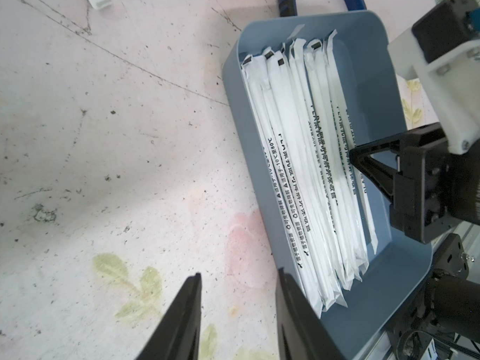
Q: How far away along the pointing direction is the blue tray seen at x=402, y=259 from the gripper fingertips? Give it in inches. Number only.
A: 5.2
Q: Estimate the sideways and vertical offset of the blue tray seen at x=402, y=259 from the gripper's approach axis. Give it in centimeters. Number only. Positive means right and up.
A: +18.9, -13.7
